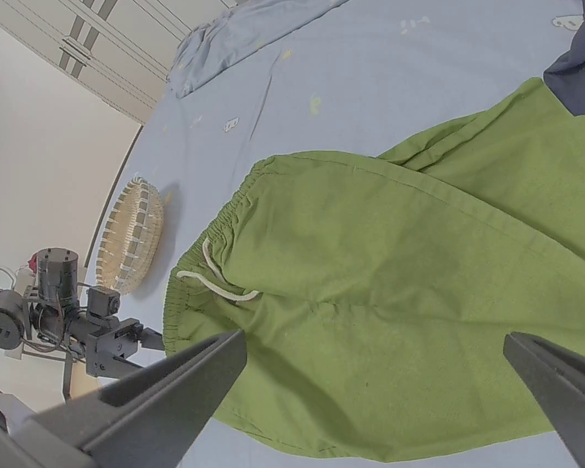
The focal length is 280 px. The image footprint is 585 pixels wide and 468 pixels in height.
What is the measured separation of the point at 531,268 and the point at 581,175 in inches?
3.24

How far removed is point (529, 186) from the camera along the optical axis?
0.528 ft

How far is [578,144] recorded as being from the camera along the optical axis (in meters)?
0.135

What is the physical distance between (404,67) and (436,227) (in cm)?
24.2

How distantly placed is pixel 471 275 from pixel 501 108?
0.157m

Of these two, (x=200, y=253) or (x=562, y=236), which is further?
(x=200, y=253)

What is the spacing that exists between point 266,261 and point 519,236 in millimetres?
232

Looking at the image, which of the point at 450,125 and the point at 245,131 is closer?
the point at 450,125

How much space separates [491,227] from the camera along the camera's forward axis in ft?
0.569

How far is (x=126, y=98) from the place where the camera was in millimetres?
1933

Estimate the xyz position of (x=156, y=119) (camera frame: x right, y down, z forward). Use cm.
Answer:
(-59.0, -45.5, 112.5)

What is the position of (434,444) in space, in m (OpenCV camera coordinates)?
(0.092, 0.159, 0.166)

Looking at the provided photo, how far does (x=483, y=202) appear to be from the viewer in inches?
7.00

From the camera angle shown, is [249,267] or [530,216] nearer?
[530,216]

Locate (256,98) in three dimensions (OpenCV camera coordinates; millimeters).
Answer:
(-83, -272, 552)

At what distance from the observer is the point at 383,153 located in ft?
0.914

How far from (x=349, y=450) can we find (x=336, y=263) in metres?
0.159

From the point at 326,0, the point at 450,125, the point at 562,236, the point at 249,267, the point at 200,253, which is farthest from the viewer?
the point at 326,0

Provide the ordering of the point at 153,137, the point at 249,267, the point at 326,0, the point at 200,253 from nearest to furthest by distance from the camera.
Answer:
1. the point at 249,267
2. the point at 200,253
3. the point at 326,0
4. the point at 153,137

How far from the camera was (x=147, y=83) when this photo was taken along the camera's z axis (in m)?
1.741

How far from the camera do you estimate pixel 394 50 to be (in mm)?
335

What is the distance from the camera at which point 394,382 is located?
8.10 inches

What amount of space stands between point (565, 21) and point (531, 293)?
0.321 metres
